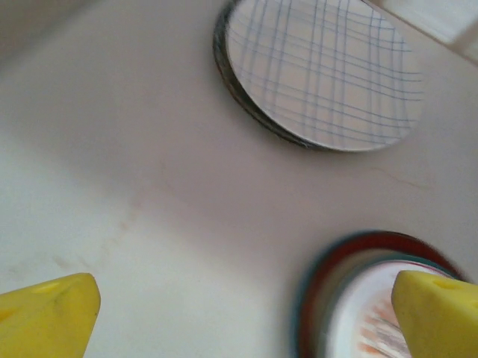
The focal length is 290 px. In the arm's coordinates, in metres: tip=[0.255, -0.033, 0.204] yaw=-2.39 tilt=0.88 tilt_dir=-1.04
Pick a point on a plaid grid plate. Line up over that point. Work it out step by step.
Plaid grid plate: pixel (321, 71)
Spot straight below the gripper: (190, 297)
Offset right in the picture: about 0.138 m
Offset up in the picture: about 0.252 m
Picture right, in the arm's axes = (cos(yaw), sin(yaw)) = (cos(-2.39), sin(-2.39)) = (-0.731, -0.683)
Picture up, in the arm's axes = (-sin(yaw), cos(yaw)) = (0.683, -0.731)
Move = offset right * picture right + offset up * picture up = 0.138 * (-0.731, -0.683) + 0.252 * (0.683, -0.731) = (0.071, -0.278) m
Goal = tip + move = (0.255, -0.033) + (0.071, -0.278) = (0.326, -0.311) m
Distance to move = sqrt(0.071^2 + (-0.278)^2) = 0.287 m
Lined up to begin with (within 0.02 m)? 0.287 >= 0.02, so no
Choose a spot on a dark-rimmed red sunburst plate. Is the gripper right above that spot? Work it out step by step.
Dark-rimmed red sunburst plate: pixel (358, 298)
Spot straight below the gripper: (190, 297)
Offset right in the picture: about 0.143 m
Offset up in the picture: about -0.002 m
Picture right, in the arm's axes = (cos(yaw), sin(yaw)) = (cos(-2.39), sin(-2.39)) = (-0.731, -0.683)
Picture up, in the arm's axes = (-sin(yaw), cos(yaw)) = (0.683, -0.731)
Move = offset right * picture right + offset up * picture up = 0.143 * (-0.731, -0.683) + (-0.002) * (0.683, -0.731) = (-0.106, -0.096) m
Goal = tip + move = (0.255, -0.033) + (-0.106, -0.096) = (0.149, -0.129) m
Distance to move = sqrt((-0.106)^2 + (-0.096)^2) = 0.143 m
Lined up (within 0.02 m)? 0.143 >= 0.02, so no
